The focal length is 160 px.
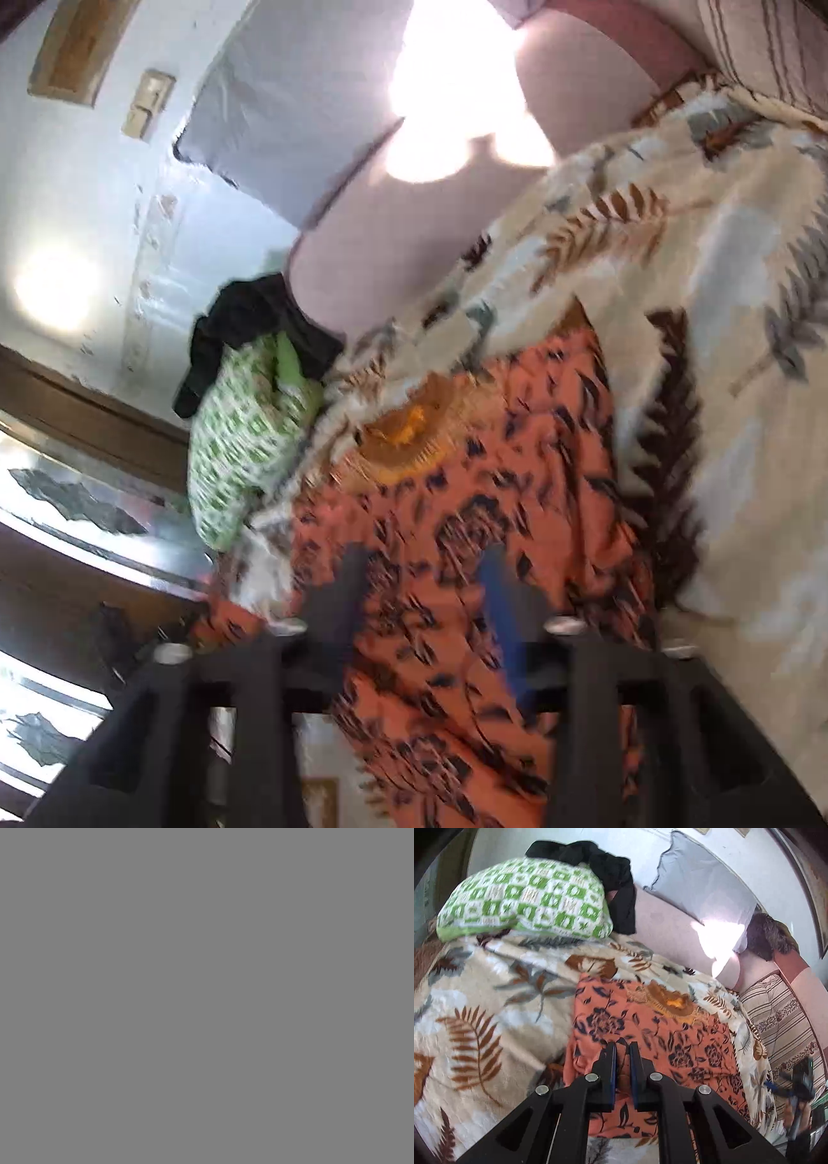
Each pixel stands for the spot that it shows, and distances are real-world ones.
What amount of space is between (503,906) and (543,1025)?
282 mm

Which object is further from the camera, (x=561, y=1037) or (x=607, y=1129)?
(x=561, y=1037)

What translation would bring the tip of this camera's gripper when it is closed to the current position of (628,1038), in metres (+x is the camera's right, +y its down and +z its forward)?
(0.015, 0.021, 0.140)

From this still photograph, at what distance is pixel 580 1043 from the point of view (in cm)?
22.6

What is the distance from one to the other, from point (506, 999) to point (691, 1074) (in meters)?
0.375

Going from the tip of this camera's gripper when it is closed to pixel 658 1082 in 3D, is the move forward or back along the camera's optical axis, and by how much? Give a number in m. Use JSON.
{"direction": "back", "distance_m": 0.060}

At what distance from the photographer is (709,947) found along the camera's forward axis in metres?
0.560

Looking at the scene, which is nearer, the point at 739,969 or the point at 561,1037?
the point at 561,1037

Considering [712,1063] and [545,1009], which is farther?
[712,1063]

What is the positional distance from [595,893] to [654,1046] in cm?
37.2

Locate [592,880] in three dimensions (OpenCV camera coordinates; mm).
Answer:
(-74, -344, 328)

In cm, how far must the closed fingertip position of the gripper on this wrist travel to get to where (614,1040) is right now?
12.7

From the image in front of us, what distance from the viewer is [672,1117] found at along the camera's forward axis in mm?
48

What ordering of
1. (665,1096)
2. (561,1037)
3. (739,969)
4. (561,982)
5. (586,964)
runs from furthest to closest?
(739,969), (586,964), (561,982), (561,1037), (665,1096)

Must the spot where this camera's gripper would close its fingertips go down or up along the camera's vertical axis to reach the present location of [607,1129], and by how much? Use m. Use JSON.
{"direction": "down", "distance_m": 0.129}

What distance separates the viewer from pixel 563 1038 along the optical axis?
0.783 ft

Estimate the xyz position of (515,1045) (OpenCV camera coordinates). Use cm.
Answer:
(-15.0, 5.6, 18.6)

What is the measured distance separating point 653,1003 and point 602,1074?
1.026 ft

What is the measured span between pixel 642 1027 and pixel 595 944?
0.927ft

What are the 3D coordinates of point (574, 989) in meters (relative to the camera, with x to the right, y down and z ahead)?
(-0.093, -0.033, 0.312)

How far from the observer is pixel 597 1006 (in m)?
0.284

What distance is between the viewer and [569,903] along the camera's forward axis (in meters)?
0.287

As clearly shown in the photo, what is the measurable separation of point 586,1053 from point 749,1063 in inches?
23.67

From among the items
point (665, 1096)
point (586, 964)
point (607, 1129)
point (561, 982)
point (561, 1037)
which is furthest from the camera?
point (586, 964)

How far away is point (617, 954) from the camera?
444mm

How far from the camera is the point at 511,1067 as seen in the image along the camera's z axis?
16.9 centimetres

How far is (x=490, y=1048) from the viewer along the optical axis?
17.0 cm
